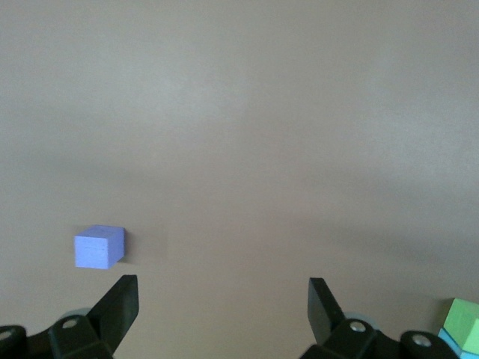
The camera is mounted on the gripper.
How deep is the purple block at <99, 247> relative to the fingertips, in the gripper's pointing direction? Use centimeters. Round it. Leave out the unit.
33
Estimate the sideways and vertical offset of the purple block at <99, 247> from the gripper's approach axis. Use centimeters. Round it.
left by 24, down by 8
